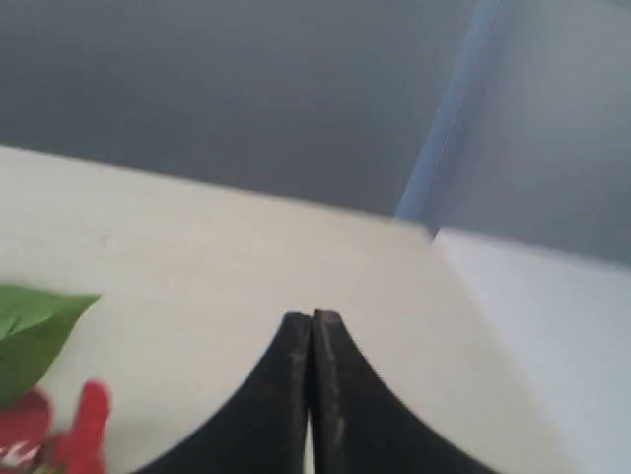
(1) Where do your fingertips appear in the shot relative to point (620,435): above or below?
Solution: Above
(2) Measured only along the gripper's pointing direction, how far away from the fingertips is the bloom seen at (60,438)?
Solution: 0.141 m
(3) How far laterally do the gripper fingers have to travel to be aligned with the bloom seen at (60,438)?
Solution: 0.157 m to the left
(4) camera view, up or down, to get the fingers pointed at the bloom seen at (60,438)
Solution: Down
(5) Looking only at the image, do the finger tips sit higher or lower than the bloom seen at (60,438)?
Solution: Higher
